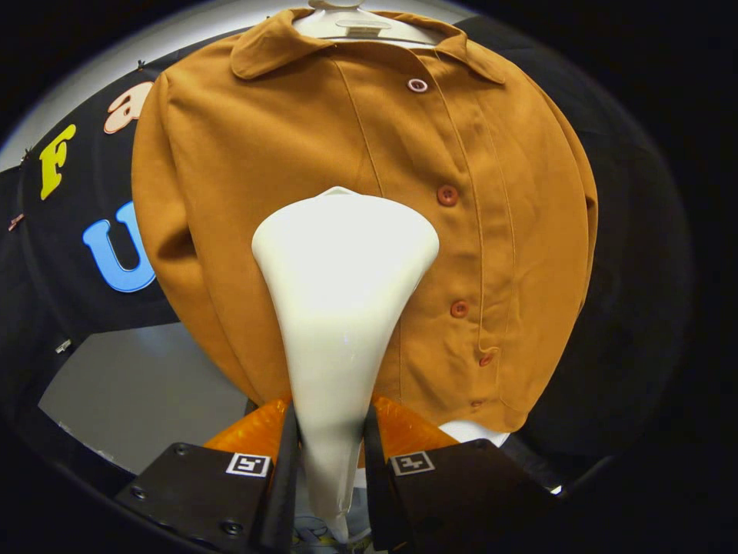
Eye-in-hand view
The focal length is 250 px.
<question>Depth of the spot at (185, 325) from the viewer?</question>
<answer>6.5 inches</answer>
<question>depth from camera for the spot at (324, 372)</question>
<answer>4.2 inches</answer>
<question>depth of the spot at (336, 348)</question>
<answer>4.3 inches</answer>
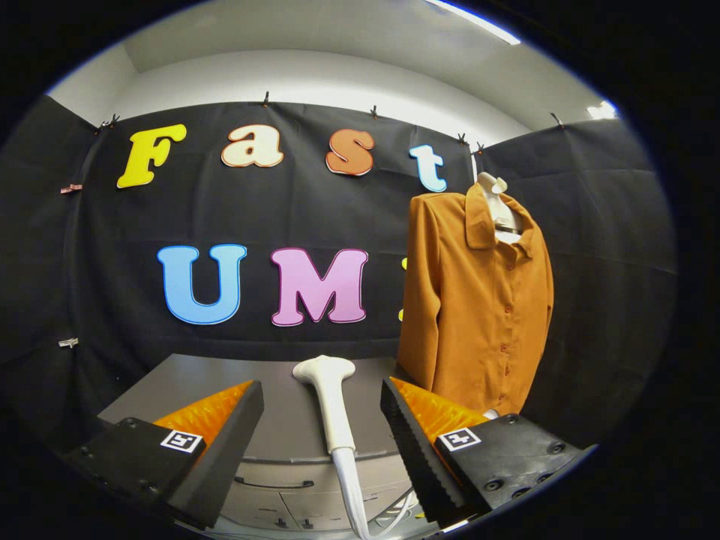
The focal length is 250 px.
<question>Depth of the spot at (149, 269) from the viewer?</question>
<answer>24.5 inches</answer>
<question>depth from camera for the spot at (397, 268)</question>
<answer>39.2 inches</answer>
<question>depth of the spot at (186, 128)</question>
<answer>24.8 inches</answer>
